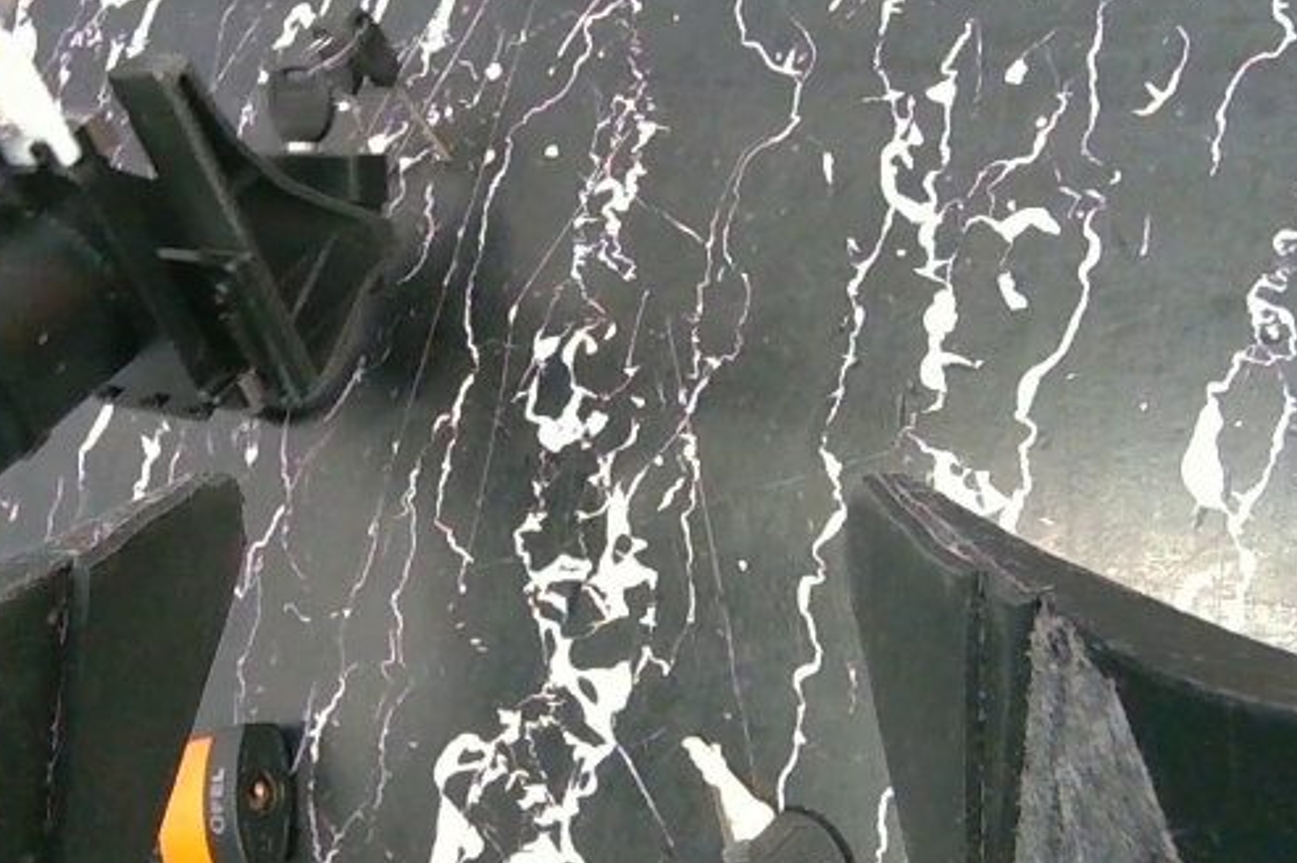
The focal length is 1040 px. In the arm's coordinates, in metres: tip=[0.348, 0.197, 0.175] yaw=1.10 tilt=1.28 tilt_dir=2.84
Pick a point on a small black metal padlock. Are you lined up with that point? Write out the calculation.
Small black metal padlock: pixel (801, 859)
Going straight down, the gripper lands at: (834, 613)
Gap right in the image ≈ -0.014 m
Gap up in the image ≈ -0.061 m
Image right, in the arm's axes = (cos(yaw), sin(yaw)) = (cos(1.10), sin(1.10)) = (0.454, 0.891)
Image up, in the arm's axes = (-sin(yaw), cos(yaw)) = (-0.891, 0.454)
Move = gap right · image right + gap up · image up = -0.014 · (0.454, 0.891) + (-0.061) · (-0.891, 0.454) = (0.048, -0.040) m
New position = tip + move = (0.348, 0.197) + (0.048, -0.040) = (0.396, 0.157) m
Length of the move = √(0.048² + (-0.040)²) = 0.062 m
Lined up (within 0.02 m)? 0.062 ≥ 0.02, so no
